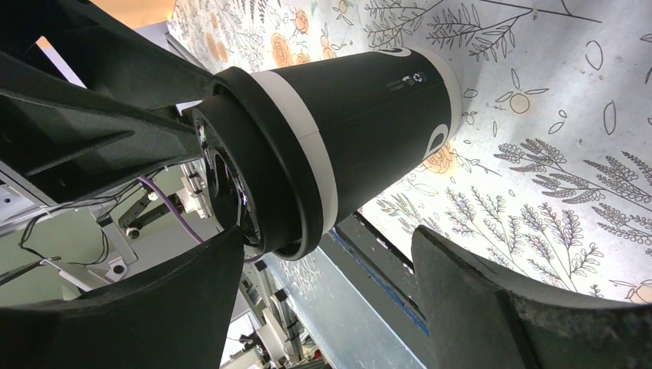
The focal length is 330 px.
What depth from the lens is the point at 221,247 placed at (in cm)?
11.6

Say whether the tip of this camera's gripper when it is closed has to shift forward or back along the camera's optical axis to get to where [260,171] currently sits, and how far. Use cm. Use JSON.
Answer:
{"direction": "back", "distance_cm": 3.1}

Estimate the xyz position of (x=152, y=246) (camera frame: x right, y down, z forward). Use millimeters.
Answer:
(-823, 271, 1541)

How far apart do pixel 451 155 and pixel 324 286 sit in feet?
1.225

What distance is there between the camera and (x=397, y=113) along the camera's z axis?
146 mm

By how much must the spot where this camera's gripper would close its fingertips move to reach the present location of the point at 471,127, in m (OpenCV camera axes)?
(0.078, -0.051, 0.030)

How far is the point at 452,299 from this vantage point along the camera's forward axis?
0.097m

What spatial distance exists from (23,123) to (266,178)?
11.5cm

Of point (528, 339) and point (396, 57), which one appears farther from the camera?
point (396, 57)

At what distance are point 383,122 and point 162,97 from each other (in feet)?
0.467

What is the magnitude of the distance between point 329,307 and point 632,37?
1.689 feet

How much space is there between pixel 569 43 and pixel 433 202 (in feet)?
0.411

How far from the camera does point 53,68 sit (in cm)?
19.2

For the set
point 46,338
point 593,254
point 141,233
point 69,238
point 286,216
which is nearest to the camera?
point 46,338

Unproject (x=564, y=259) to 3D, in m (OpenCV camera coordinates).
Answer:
(0.120, 0.036, 0.167)

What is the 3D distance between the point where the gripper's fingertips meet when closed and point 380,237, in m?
0.174

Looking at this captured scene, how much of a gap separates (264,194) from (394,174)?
2.61 inches

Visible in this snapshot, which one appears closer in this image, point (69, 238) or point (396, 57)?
point (396, 57)

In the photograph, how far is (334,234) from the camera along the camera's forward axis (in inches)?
15.51

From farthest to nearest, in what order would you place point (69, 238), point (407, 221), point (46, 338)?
point (69, 238), point (407, 221), point (46, 338)

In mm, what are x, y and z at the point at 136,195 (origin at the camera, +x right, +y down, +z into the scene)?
(-799, 30, 1370)

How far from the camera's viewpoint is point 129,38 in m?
0.176

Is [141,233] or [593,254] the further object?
[141,233]

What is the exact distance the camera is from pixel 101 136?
0.501 ft

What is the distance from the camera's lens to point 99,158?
0.534 feet

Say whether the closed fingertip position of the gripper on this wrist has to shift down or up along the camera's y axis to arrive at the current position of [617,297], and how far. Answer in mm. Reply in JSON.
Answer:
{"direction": "down", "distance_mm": 33}

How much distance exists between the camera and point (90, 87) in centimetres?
19.2
